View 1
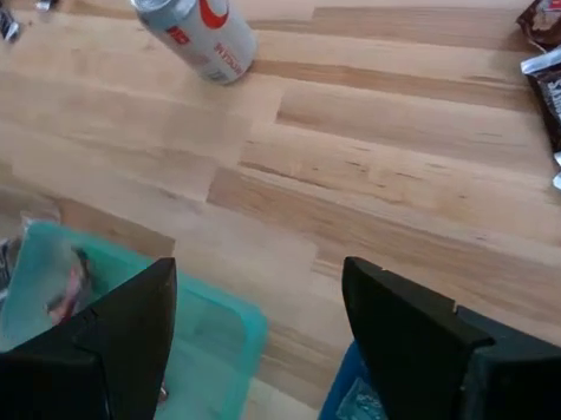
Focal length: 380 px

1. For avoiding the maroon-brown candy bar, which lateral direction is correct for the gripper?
left
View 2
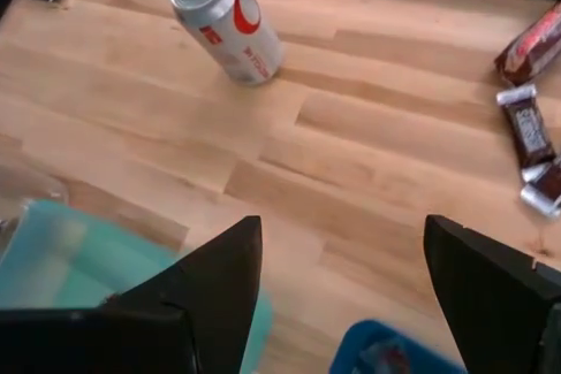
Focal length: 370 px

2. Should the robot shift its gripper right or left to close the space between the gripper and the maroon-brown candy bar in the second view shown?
right
